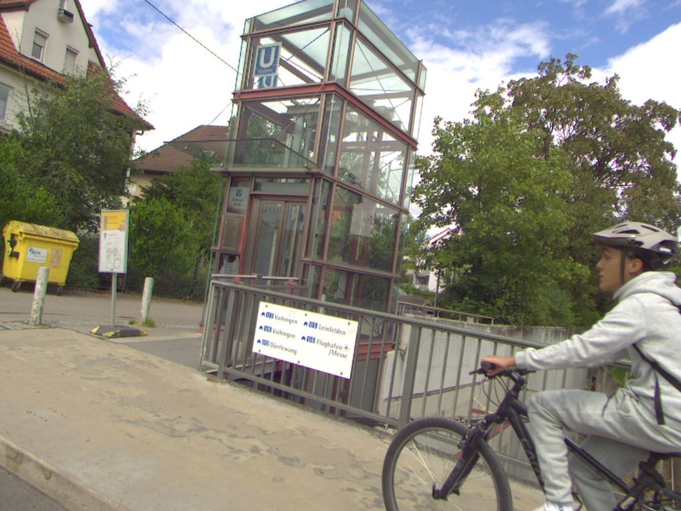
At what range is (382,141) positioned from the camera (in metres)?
8.72

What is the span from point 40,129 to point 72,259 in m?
5.98

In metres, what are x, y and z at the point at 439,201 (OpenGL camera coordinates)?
(3.67, 1.93, -19.66)

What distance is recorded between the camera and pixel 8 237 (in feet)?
37.1

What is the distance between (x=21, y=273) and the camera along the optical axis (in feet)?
36.1

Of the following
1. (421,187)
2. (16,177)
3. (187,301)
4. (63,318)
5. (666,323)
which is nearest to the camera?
(666,323)

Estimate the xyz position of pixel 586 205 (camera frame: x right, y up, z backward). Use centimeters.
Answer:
(1254, 248, -2726)

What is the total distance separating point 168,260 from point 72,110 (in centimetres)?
491

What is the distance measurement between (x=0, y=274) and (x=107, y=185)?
377cm

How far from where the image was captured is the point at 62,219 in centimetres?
1390

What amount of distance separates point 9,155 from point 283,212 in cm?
734

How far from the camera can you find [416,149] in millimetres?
9622

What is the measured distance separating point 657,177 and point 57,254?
31361 mm

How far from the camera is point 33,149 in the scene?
46.5 feet

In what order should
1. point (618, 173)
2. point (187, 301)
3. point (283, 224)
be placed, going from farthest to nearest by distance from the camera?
point (618, 173) → point (187, 301) → point (283, 224)

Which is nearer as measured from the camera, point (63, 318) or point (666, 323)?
point (666, 323)

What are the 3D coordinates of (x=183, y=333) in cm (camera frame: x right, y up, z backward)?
(-248, -118, -824)

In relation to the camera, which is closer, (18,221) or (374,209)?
(374,209)

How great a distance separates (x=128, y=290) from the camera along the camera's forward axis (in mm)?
15537

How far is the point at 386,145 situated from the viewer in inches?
393

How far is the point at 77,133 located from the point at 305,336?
37.9 feet

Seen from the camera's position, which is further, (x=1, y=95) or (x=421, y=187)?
(x=1, y=95)

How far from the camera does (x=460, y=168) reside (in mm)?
18359
